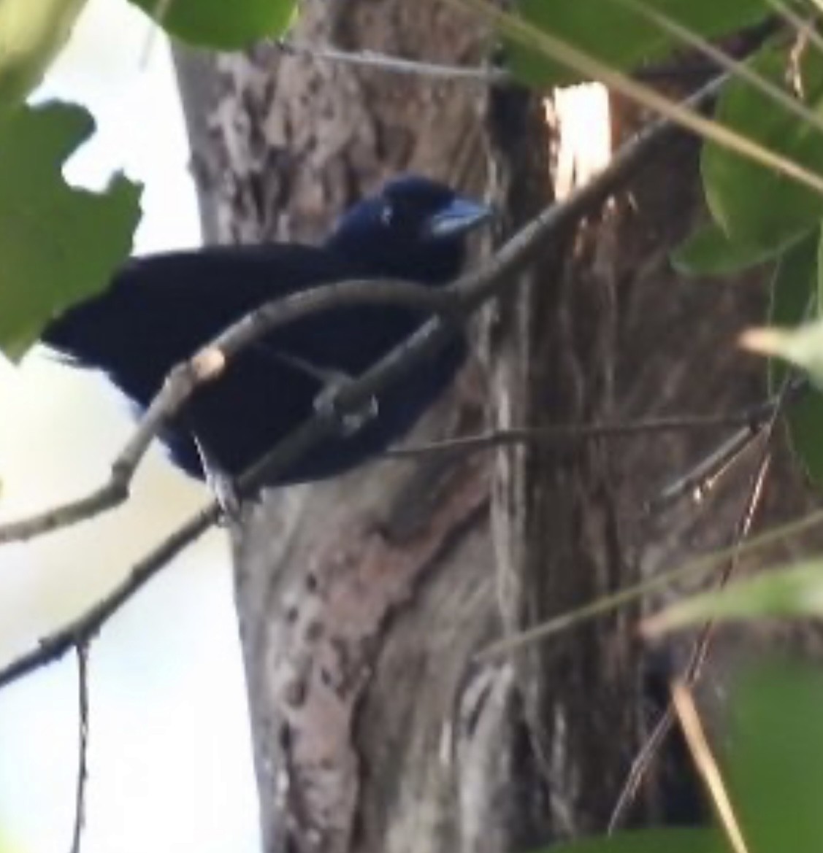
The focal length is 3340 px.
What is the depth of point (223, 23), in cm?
63.9
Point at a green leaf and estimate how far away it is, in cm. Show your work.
Pixel: (716, 253)
Opposite edges: (672, 253), (778, 252)
Apparent span = √((778 − 672)² + (253 − 252)²) = 106 px
Real span ≈ 2.3 cm
Depth = focal length × real span / apparent span = 3340 × 2.3 / 106 = 72.5 cm
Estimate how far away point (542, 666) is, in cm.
74.1
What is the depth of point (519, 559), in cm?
73.1
